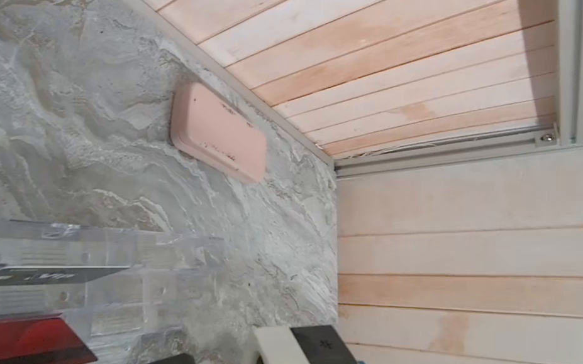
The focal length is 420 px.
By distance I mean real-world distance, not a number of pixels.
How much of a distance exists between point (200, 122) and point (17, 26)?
20.2 cm

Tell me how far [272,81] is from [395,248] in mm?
405

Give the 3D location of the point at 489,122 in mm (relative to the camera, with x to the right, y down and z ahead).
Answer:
(318, -97, 788)

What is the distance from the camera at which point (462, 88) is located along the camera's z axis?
68.5cm

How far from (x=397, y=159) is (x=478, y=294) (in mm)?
252

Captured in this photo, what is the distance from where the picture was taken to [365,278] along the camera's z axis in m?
0.870

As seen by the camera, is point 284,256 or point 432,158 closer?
point 284,256

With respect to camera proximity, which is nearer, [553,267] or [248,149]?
[248,149]

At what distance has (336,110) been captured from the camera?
73.2 centimetres

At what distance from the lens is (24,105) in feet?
0.972

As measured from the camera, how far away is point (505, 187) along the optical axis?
2.670 feet

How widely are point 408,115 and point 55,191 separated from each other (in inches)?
23.30

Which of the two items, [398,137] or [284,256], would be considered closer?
[284,256]

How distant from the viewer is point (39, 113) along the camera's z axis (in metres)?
0.308

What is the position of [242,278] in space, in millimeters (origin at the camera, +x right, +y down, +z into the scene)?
(-67, 114, 544)

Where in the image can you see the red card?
(17, 341)

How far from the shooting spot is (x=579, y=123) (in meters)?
0.697

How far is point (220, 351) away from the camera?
49.1 centimetres
